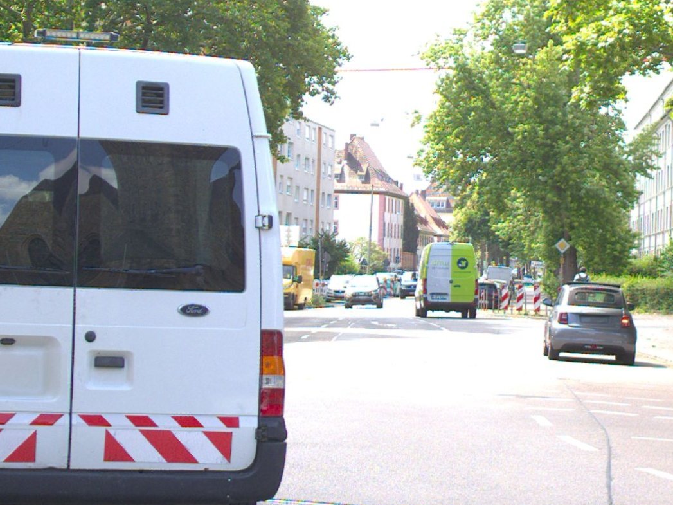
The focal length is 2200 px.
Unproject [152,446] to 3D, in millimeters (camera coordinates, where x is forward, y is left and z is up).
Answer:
(9167, 767, -802)

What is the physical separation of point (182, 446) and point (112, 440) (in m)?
0.29

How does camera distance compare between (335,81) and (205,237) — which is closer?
(205,237)

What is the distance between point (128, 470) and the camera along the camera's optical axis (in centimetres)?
920

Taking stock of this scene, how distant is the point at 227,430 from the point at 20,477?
88 centimetres

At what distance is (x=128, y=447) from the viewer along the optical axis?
919 centimetres

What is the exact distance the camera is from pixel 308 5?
68.7 metres

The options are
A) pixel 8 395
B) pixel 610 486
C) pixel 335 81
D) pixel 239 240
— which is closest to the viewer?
pixel 8 395

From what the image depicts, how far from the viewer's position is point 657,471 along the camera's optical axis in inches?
616

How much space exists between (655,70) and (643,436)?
38.3m

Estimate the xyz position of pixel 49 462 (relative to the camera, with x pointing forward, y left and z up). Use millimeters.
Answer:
(9120, 1187, -859)

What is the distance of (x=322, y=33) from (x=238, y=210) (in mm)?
57723

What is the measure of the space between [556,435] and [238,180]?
9.07 m

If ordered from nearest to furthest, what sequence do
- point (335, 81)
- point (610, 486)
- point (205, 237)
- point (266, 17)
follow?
point (205, 237), point (610, 486), point (266, 17), point (335, 81)

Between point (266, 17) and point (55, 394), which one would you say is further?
point (266, 17)

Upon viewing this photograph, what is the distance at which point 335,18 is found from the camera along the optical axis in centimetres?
6835

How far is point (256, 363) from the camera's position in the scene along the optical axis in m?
9.32

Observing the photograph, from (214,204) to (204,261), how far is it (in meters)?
2.25

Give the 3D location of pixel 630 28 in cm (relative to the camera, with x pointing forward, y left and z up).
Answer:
(5090, -681, 514)

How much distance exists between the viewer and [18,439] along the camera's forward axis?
29.8 ft

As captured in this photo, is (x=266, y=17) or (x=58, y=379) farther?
(x=266, y=17)

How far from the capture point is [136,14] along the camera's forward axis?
80.1 meters

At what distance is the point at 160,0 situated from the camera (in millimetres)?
69733
